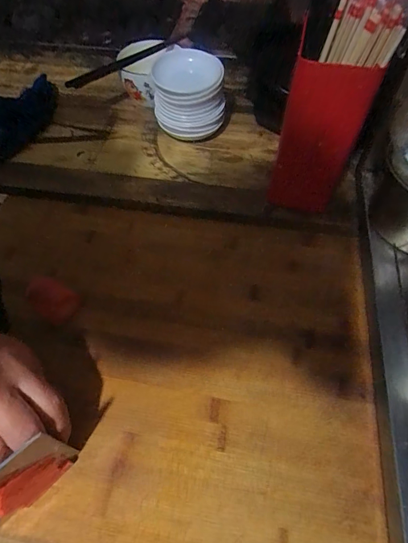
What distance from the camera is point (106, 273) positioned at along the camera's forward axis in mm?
398

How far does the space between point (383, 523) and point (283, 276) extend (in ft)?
0.778

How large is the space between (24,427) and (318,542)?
233 millimetres

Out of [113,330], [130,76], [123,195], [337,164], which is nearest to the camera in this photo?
[113,330]

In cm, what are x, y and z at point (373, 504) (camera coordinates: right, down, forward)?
(13.4, 18.5, 26.6)

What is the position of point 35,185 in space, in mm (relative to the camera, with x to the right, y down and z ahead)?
(-225, -115, 465)

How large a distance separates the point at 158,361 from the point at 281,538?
0.573 feet

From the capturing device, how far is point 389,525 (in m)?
0.258

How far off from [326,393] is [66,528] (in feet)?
0.795

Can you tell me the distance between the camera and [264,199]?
43.8cm

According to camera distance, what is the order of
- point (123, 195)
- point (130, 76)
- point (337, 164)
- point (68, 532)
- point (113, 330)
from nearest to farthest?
point (68, 532) → point (113, 330) → point (337, 164) → point (123, 195) → point (130, 76)

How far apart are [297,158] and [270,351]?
23.5cm

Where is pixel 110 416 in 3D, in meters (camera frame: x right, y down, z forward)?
(-0.084, 0.131, 0.309)

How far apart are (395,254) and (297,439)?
0.222 metres

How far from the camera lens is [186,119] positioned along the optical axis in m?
0.466

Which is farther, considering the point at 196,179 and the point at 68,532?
the point at 196,179

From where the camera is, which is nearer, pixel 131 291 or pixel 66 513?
pixel 66 513

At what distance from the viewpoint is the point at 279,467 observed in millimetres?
282

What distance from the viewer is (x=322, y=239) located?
0.417 m

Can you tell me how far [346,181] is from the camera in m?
0.457

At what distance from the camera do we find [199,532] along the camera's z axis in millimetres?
258

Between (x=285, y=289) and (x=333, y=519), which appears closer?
(x=333, y=519)

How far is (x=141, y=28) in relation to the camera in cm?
82.7
